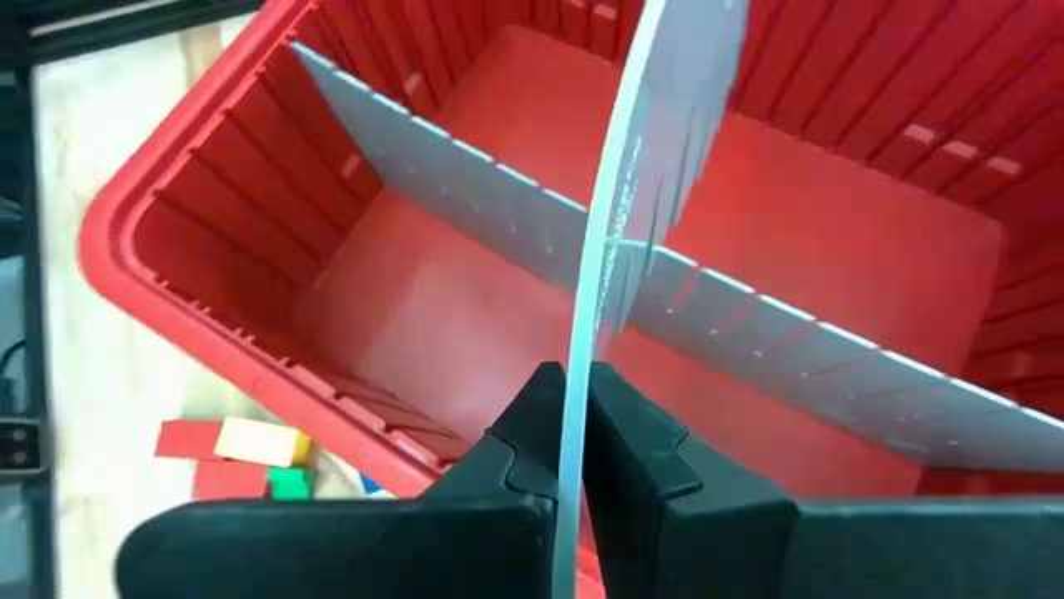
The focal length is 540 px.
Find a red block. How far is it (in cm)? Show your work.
Pixel: (187, 435)
Opposite edges: (159, 437), (217, 440)
Apparent span = sqrt((217 - 159)^2 + (440 - 437)^2) = 58 px
Physical span: about 5.0 cm
Depth = focal length * physical span / apparent span = 540 * 5.0 / 58 = 46.6 cm
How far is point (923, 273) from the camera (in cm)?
45.5
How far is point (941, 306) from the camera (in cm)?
44.5
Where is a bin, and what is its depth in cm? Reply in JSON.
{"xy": [873, 205], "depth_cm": 47.9}
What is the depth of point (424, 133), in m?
0.328
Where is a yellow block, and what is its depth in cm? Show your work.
Pixel: (256, 441)
Opposite edges: (220, 435), (309, 451)
Apparent span = sqrt((309 - 220)^2 + (451 - 435)^2) = 90 px
Physical span: about 7.3 cm
Depth = focal length * physical span / apparent span = 540 * 7.3 / 90 = 43.8 cm
